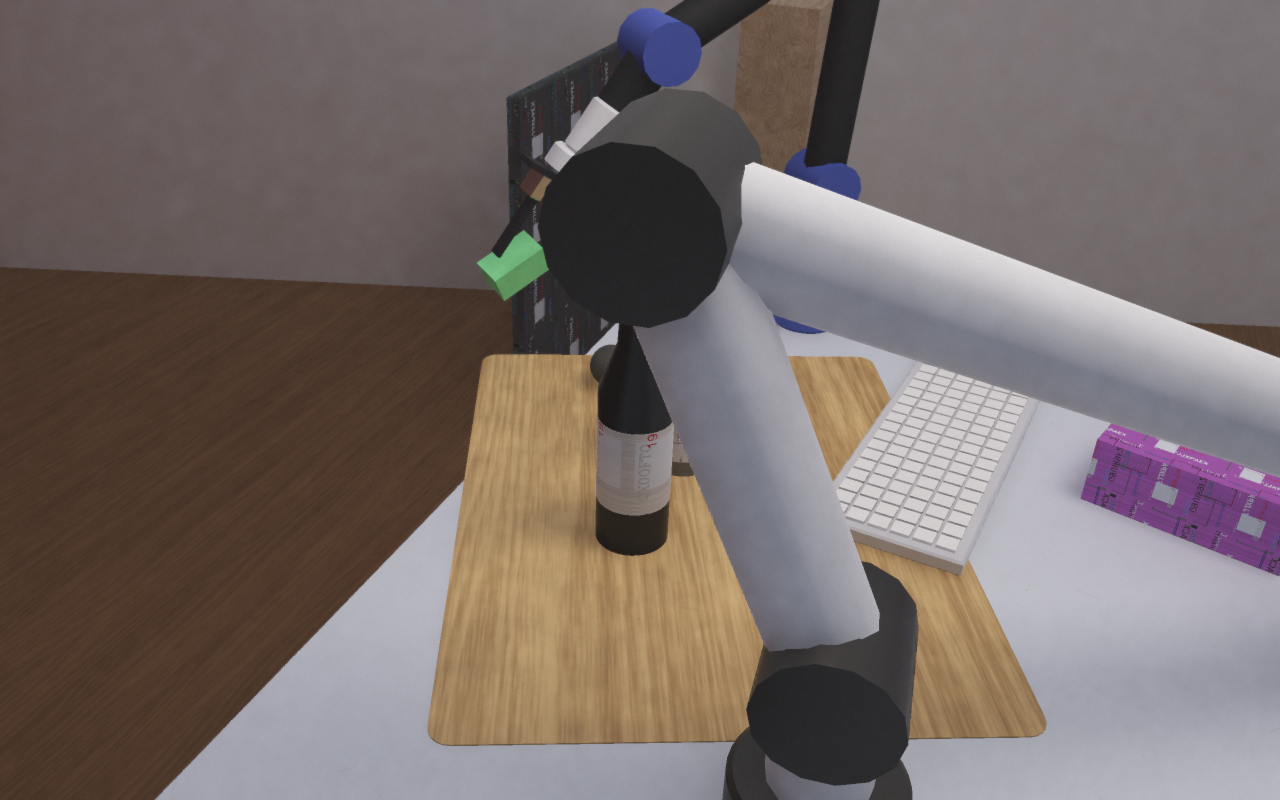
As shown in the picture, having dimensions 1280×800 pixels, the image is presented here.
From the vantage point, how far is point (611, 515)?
88.8 cm

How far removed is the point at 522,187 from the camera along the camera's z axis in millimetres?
1068

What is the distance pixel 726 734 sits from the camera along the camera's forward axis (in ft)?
2.43

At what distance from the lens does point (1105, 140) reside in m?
3.26

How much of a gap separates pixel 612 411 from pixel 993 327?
350 millimetres

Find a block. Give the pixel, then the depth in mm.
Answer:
[514,266], 1092 mm

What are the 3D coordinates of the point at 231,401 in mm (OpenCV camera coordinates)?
(-1066, 4, 2920)

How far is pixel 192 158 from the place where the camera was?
11.123 ft

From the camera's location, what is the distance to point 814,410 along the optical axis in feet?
3.65

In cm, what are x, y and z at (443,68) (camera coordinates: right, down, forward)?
(-56.6, -95.5, 322.6)

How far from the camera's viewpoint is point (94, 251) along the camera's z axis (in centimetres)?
355.7

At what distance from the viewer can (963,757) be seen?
73.3 cm

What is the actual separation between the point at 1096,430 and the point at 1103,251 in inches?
101.16

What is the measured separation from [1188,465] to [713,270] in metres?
0.63

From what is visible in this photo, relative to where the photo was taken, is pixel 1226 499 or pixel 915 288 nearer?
pixel 915 288

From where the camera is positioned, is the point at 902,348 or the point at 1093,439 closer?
the point at 902,348

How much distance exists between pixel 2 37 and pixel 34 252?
67.3cm

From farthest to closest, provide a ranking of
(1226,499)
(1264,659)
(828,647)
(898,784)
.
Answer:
(1226,499), (1264,659), (898,784), (828,647)
